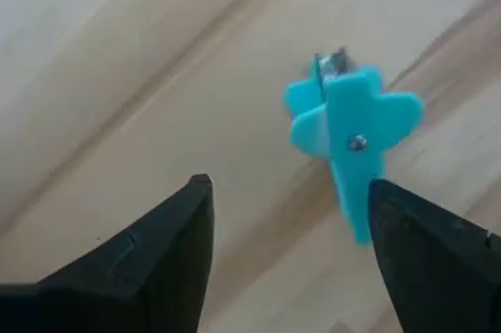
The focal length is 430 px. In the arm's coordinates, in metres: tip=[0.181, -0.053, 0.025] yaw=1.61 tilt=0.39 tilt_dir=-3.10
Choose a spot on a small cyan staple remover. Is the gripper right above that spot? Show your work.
Small cyan staple remover: pixel (351, 137)
Going straight down, the gripper lands at: (283, 182)
Error right in the image ≈ 0.019 m
Error up in the image ≈ 0.015 m
Image right, in the arm's axes = (cos(yaw), sin(yaw)) = (cos(1.61), sin(1.61)) = (-0.039, 0.999)
Image up, in the arm's axes = (-sin(yaw), cos(yaw)) = (-0.999, -0.039)
Move = error right × image right + error up × image up = 0.019 × (-0.039, 0.999) + 0.015 × (-0.999, -0.039) = (-0.016, 0.018) m
Target = tip + move = (0.181, -0.053) + (-0.016, 0.018) = (0.165, -0.035) m
Distance to move = √((-0.016)² + 0.018²) = 0.024 m
Lined up (within 0.02 m)? 0.024 ≥ 0.02, so no
